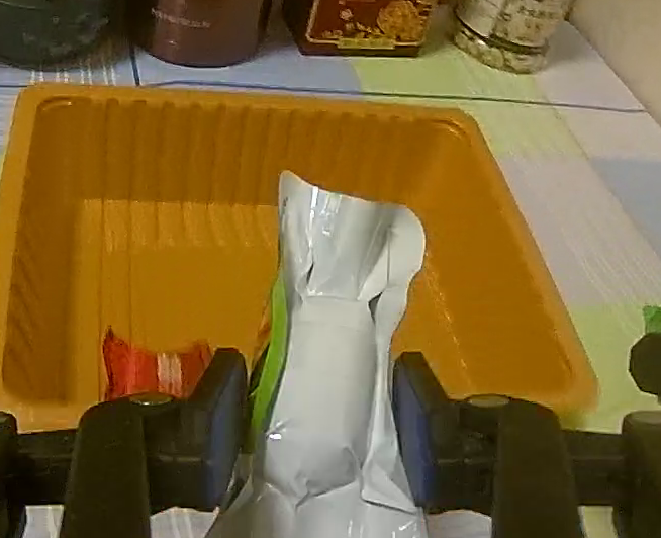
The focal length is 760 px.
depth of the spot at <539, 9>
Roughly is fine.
About 60 cm
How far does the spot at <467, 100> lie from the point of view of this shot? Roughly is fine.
About 60 cm
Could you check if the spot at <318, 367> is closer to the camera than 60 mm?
No
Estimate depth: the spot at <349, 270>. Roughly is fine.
About 16 cm
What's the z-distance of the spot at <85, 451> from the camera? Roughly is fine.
About 9 cm
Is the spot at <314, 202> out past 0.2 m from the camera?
No
